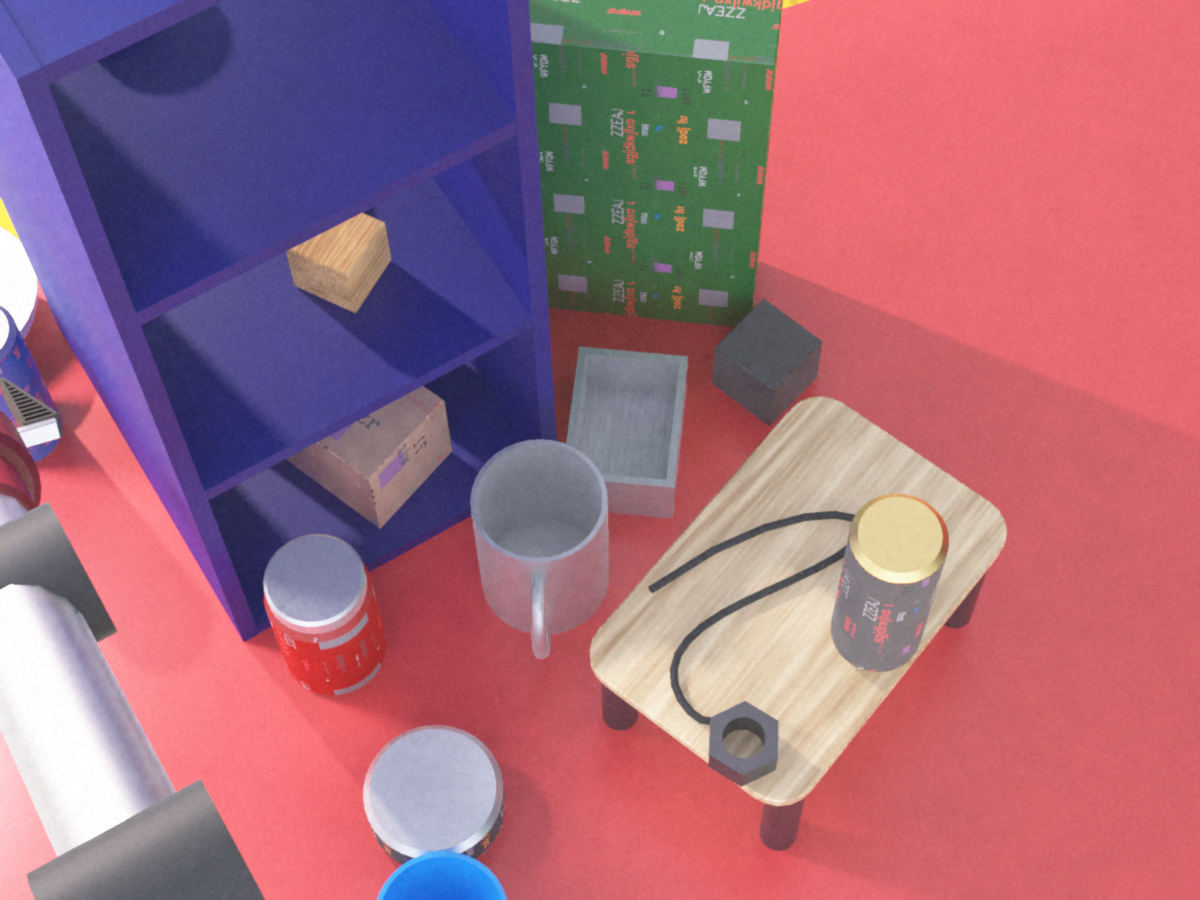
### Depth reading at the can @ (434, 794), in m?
Approximately 1.33 metres

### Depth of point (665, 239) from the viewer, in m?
Approximately 1.43 metres

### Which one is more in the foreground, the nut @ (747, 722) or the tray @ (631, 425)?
The nut

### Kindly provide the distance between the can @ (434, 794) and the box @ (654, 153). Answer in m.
Approximately 0.41 metres

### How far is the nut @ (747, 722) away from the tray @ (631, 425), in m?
Approximately 0.29 metres

